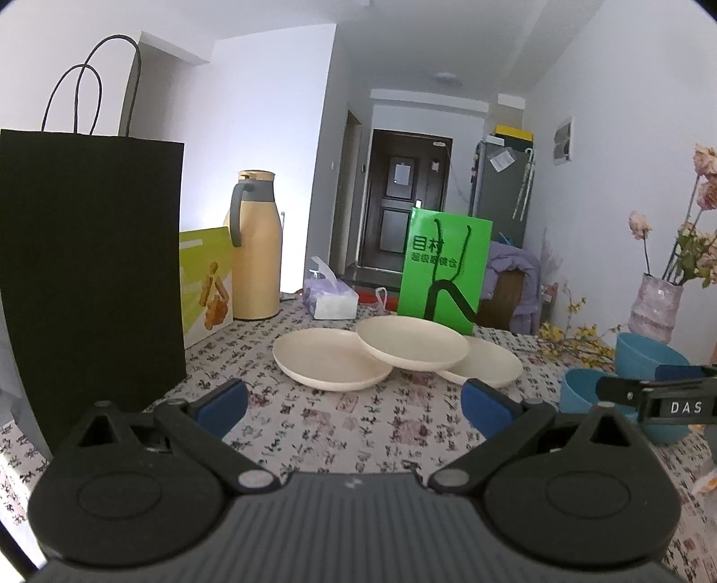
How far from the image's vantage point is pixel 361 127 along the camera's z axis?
4.330 metres

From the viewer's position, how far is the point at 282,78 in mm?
2753

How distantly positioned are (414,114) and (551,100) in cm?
280.5

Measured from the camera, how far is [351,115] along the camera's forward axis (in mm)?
3871

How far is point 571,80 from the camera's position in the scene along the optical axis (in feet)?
5.988

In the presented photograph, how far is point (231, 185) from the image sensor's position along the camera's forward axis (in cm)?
315.3

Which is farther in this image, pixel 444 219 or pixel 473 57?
pixel 473 57

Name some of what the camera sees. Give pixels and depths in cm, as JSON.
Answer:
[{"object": "green bag", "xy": [442, 273], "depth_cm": 72.8}, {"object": "snack box", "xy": [205, 283], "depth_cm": 59.1}, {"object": "yellow jug", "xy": [256, 251], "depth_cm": 69.9}, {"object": "tall black paper bag", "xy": [90, 251], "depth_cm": 26.4}, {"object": "tissue pack", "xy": [329, 298], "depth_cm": 78.8}]

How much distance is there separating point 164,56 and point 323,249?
3.356 meters

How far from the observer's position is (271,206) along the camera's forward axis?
0.716 m

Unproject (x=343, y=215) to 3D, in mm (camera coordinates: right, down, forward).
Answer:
(-166, -1132, 4502)

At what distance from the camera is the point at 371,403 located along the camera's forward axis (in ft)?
1.600

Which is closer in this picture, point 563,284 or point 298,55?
point 563,284

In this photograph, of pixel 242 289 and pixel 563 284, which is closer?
pixel 242 289

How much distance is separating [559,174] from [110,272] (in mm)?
2910

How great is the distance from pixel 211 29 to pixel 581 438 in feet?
13.623

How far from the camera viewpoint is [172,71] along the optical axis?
292.7 cm

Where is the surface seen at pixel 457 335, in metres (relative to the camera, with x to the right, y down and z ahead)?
(0.200, 0.071, 0.631)
